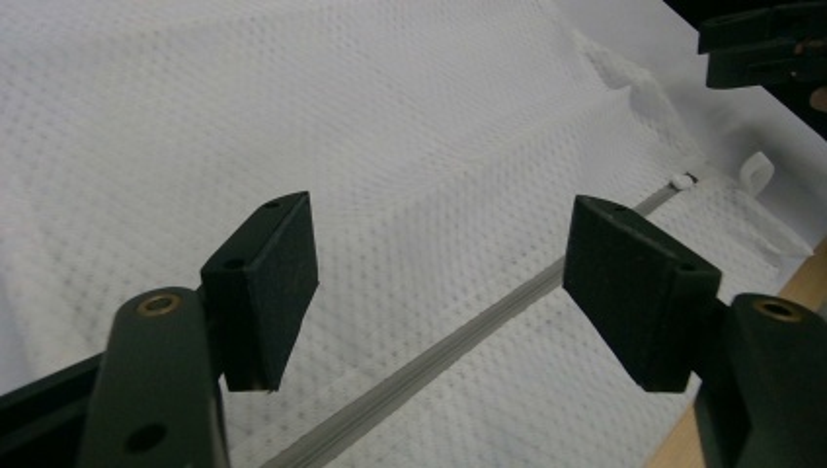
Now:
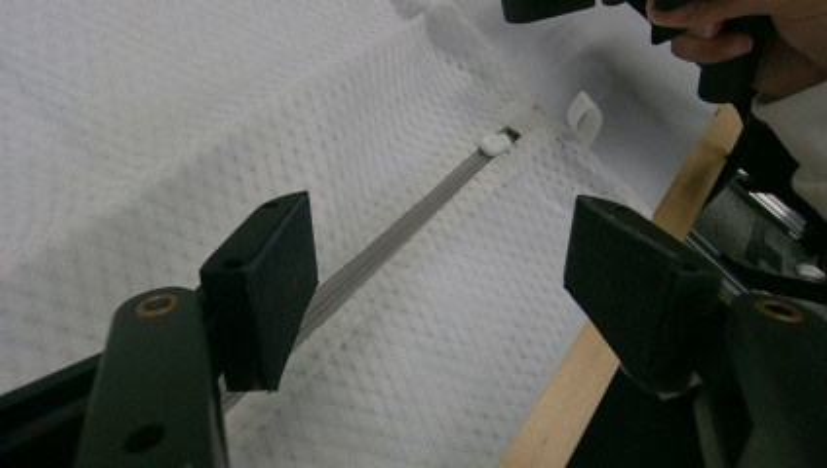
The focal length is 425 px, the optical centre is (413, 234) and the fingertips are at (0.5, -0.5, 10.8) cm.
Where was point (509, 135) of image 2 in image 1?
[691, 178]
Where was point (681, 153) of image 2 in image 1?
out of view
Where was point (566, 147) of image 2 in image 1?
[736, 193]
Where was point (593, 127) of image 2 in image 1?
[763, 180]
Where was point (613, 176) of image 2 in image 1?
[776, 219]
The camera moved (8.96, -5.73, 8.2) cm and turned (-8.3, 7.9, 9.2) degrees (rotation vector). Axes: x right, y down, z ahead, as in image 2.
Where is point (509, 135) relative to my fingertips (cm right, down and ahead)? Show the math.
In image 1: (691, 178)
Lens distortion: small
Corrected for the turn = (691, 178) rotated by (8.3, -7.9, -9.2) degrees = (606, 82)
Shift in x = 606 - 509 = 97 px
Pixels from centre = 606 - 413 = 193 px
Depth = (focal length · move right - pixels from centre · move ahead) / shift = (425 · 8.96 - 193 · 8.2) / 97 = (3808 - 1582.6) / 97 = 2225.4 / 97 = 22.9 cm
Right of the camera = (x - centre x) · depth / focal length = (509 - 413) · 22.9 / 425 = 5.2 cm
Down from the camera = (y - centre y) · depth / focal length = (135 - 234) · 22.9 / 425 = -5.3 cm
Offset = (right, down, depth) - fingertips = (5.2, -5.3, 22.9) - (0.5, -0.5, 10.8) = (4.7, -4.8, 12.1) cm
Between the fingers? no
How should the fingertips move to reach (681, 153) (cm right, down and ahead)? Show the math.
In image 1: out of view, so can't triangulate
Depth by eye ≈ 27.6 cm
Right of the camera ≈ 17.6 cm
Down from the camera ≈ -5.3 cm
Offset = (right, down, depth) - fingertips = (17.6, -5.3, 27.6) - (0.5, -0.5, 10.8) = (17.1, -4.8, 16.8) cm
Between the fingers? no
